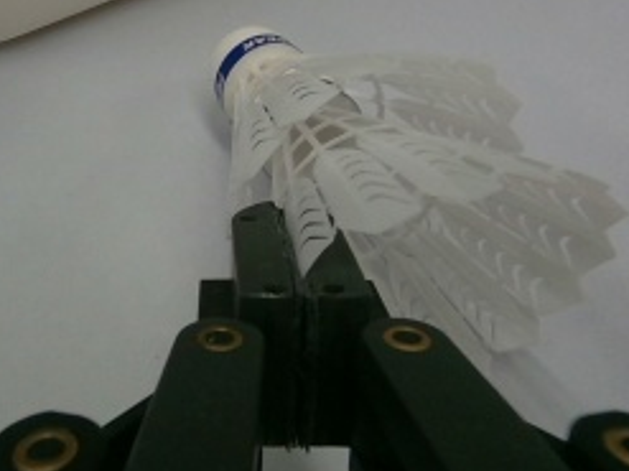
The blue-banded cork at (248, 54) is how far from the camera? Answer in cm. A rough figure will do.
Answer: approx. 13 cm
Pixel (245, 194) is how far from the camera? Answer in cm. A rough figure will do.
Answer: approx. 13 cm
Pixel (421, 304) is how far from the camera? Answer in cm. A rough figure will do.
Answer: approx. 11 cm
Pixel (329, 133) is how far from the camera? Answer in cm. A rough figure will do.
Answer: approx. 11 cm
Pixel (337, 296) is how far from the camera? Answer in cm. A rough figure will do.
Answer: approx. 8 cm
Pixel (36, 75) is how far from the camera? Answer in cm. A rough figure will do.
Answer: approx. 17 cm
